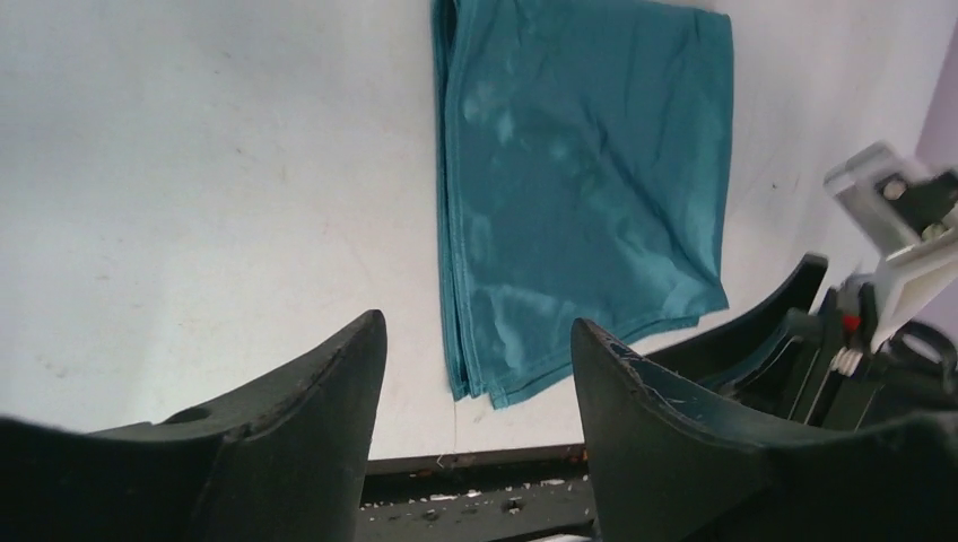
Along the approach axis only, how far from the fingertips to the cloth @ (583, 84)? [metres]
Approximately 0.188 metres.

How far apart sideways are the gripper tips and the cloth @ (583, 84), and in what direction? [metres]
Roughly 0.063 metres to the right.

